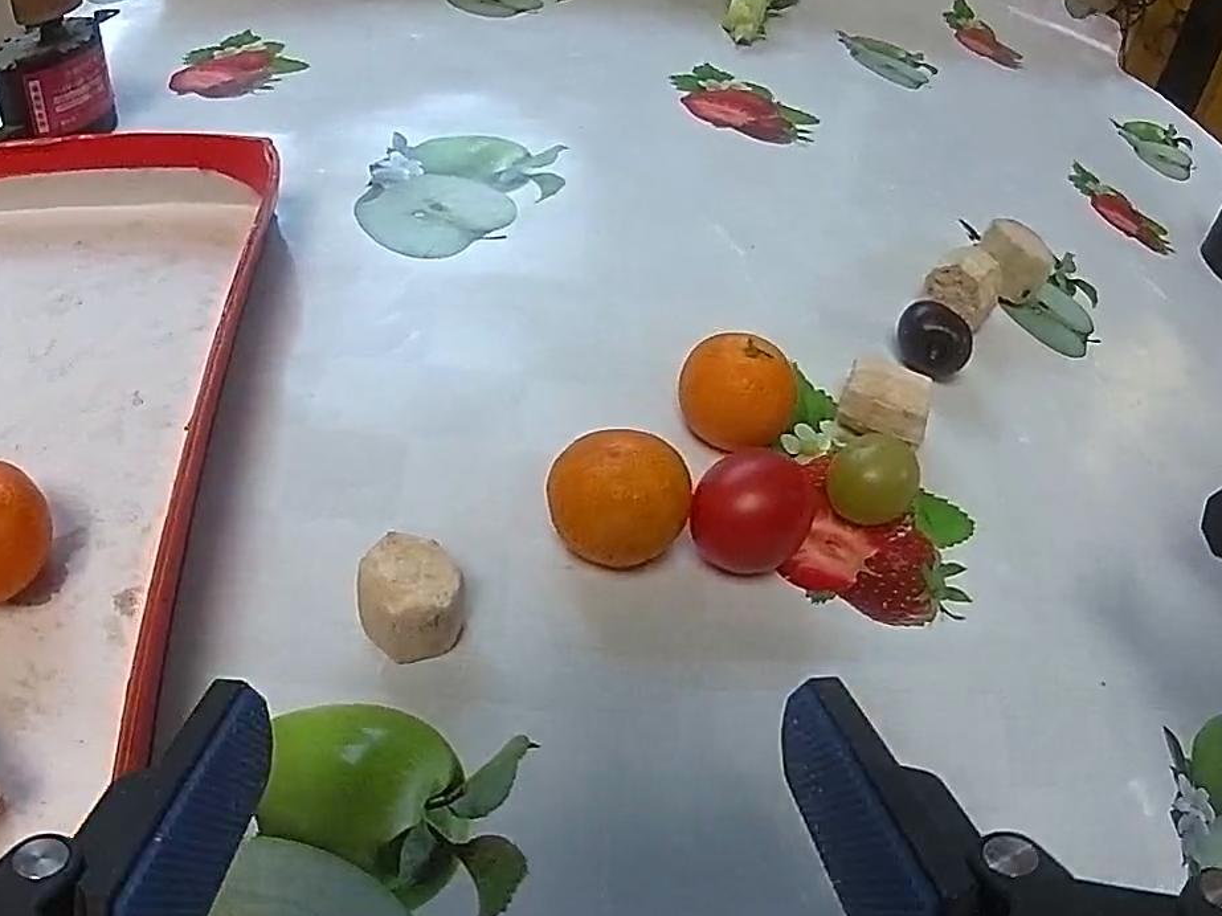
(1) Which is farther away in this picture, the fruit-print tablecloth @ column 645, row 160 or the pale cylinder @ column 412, row 597?
Solution: The fruit-print tablecloth
(2) How far apart are the dark jar @ column 52, row 62 and the pale cylinder @ column 412, row 597 in real space, point to point? (Unit: centimeters) Roughly is fine.
Solution: 30 cm
(3) Determine whether the pale cylinder @ column 412, row 597 is wider than 4 cm.
Solution: No
(4) Checking: how far is the dark jar @ column 52, row 62 from my camera right now? (Unit: centimeters) Roughly is fine.
Solution: 28 cm
